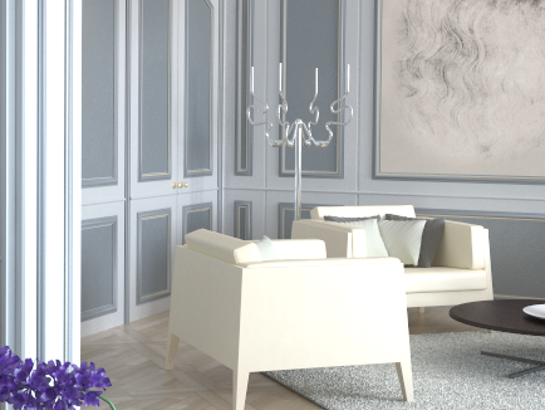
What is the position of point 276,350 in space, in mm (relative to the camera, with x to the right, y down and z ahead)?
(13, 530, 4122)

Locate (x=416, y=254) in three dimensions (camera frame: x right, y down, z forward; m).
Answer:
(0.74, 0.25, 5.87)

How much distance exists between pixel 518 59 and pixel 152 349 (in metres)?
2.62

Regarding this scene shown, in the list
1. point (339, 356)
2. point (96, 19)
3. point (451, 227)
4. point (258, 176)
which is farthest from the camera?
point (258, 176)

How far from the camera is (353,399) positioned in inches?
172

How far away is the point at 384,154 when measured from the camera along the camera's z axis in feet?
21.6

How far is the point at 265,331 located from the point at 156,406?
516 mm

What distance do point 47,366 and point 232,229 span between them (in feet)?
15.5

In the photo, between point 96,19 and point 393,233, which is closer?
point 96,19

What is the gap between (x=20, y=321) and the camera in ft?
10.7

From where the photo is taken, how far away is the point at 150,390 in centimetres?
445

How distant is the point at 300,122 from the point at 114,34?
3.88ft

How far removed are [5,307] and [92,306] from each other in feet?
7.66

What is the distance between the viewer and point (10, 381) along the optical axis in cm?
222

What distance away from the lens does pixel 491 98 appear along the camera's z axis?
6.33m

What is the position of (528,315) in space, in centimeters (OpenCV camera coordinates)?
(111, 48, 500)

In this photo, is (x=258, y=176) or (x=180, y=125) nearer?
(x=180, y=125)

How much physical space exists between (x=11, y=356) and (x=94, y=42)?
134 inches

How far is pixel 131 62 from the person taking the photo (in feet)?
19.2

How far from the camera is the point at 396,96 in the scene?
257 inches

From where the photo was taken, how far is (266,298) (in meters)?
4.10

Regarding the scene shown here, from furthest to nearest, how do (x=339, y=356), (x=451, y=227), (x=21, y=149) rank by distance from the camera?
(x=451, y=227), (x=339, y=356), (x=21, y=149)

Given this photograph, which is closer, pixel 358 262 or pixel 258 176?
pixel 358 262
